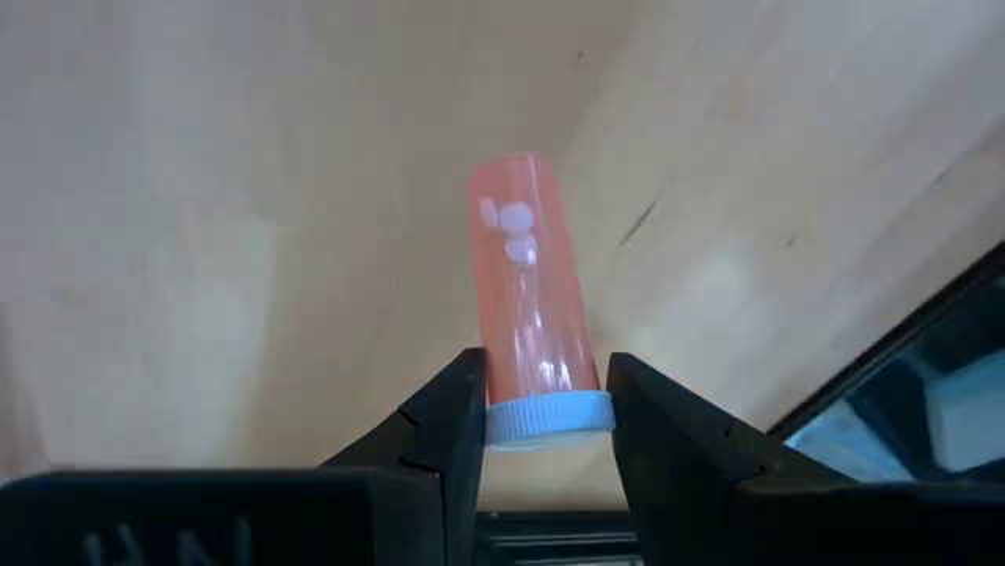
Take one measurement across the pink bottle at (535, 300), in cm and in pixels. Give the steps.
True size ≈ 2.2 cm
Endpoints: (479, 305), (581, 297)
Apparent size = √((581 − 479)² + (305 − 297)²) = 102 px
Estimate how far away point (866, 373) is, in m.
0.36
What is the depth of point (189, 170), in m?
0.18
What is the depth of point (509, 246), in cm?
11.1
